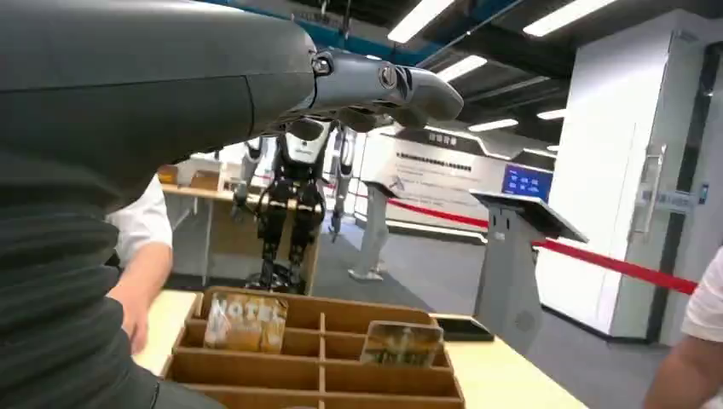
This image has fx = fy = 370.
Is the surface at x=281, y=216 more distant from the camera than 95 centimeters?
yes
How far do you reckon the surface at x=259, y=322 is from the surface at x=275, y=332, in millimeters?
~14 millimeters
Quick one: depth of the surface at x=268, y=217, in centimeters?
228.5 centimeters, roughly.
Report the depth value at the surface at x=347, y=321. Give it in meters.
Roughly 0.303 meters.
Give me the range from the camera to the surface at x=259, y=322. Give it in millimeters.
267 millimeters, roughly.
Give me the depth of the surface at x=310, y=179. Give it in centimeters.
216.9 centimeters.
